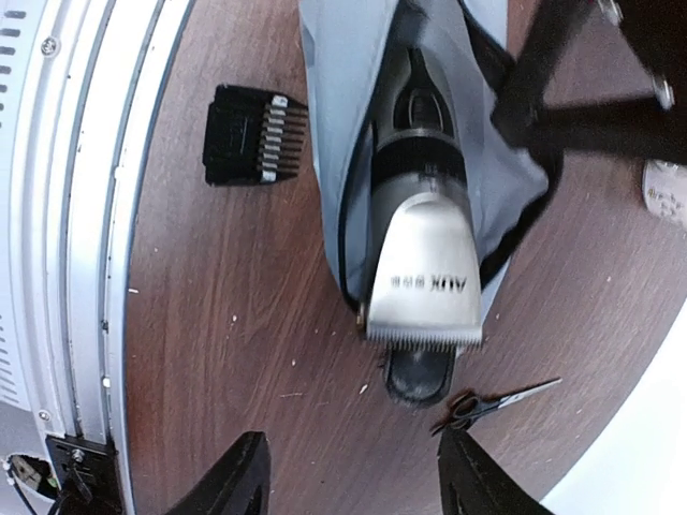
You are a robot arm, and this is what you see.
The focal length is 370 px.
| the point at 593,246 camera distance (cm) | 28.5 |
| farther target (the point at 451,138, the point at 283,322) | point at 283,322 |
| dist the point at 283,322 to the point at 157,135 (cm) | 14.0 |
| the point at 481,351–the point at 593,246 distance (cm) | 14.4 |
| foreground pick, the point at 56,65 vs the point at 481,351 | point at 56,65 |
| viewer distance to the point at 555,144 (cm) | 9.5 |
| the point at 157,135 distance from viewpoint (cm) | 17.1 |
